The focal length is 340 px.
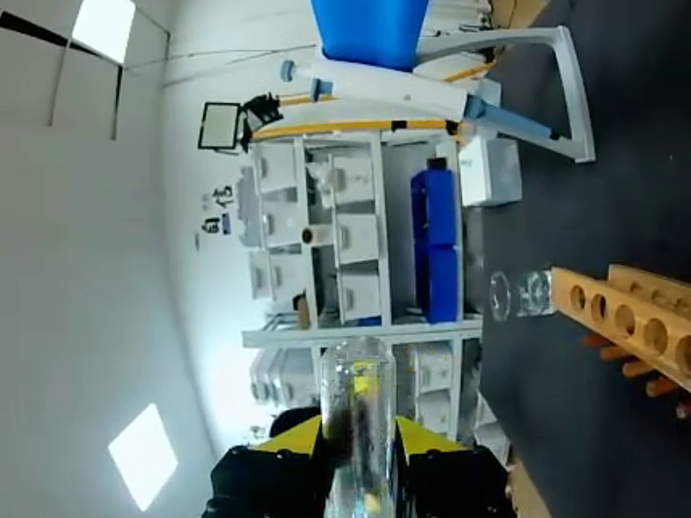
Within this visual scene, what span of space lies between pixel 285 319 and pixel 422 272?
3.317 ft

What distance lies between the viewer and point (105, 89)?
5.459 ft

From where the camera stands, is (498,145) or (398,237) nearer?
(498,145)

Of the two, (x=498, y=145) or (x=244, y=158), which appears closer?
(x=498, y=145)

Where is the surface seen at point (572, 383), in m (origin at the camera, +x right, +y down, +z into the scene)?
(0.282, 0.148, 0.332)

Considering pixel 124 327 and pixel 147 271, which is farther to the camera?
pixel 147 271

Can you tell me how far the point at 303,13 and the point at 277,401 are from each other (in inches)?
114.23

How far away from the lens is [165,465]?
1.925 m

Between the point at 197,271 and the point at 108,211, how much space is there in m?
0.890

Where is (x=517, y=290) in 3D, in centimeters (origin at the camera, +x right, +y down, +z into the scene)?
(20.8, 3.4, 37.3)

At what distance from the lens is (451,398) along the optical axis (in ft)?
6.345

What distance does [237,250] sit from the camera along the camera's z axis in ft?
8.080

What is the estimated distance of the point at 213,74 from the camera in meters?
2.312

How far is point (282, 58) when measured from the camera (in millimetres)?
2252

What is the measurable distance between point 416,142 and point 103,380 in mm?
2579

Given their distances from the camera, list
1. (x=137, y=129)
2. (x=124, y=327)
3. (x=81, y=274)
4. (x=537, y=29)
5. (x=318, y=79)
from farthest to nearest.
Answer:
1. (x=137, y=129)
2. (x=124, y=327)
3. (x=81, y=274)
4. (x=537, y=29)
5. (x=318, y=79)

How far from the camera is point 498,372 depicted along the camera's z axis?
0.605 m

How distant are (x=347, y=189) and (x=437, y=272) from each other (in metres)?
0.660

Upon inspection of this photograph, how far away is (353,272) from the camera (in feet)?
6.441

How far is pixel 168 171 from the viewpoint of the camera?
2.439 metres

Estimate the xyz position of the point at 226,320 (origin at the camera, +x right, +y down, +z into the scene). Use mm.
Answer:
(-943, 470, 2535)

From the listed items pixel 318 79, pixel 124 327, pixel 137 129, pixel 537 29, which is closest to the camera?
pixel 318 79

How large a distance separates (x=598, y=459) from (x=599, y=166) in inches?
12.55
